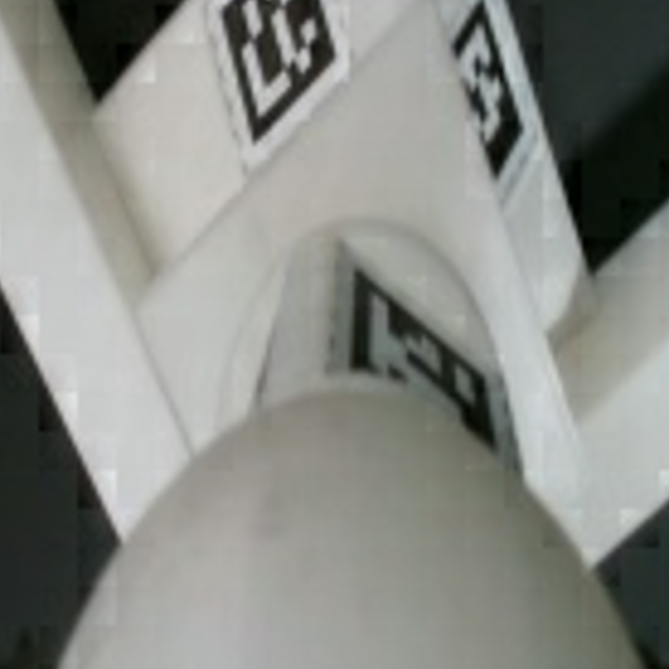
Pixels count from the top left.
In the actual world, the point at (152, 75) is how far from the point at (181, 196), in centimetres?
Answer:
About 1.7 centimetres, straight-line.
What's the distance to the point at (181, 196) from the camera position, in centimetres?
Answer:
I'd say 16.9 centimetres.
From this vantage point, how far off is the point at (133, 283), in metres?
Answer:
About 0.164 metres.
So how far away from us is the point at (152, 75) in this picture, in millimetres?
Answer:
The camera is 168 millimetres from the point at (152, 75).
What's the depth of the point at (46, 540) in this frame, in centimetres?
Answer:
That's 20.2 centimetres.
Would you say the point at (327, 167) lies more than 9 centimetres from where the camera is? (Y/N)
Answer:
Y.
